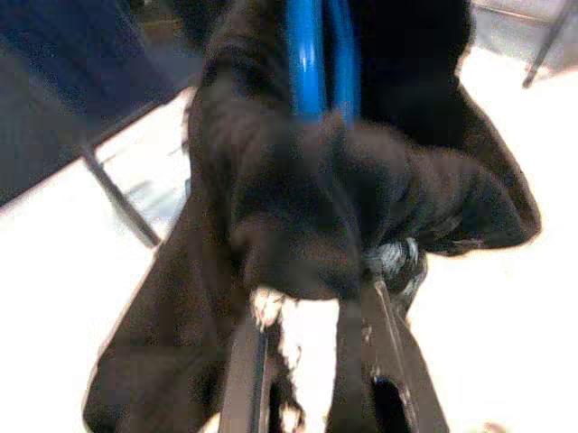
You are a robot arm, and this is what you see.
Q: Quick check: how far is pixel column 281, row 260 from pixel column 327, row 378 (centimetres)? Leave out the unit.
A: 2.3
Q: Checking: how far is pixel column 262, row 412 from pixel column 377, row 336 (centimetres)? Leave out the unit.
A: 2.5
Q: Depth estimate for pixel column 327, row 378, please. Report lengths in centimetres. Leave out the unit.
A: 6.5
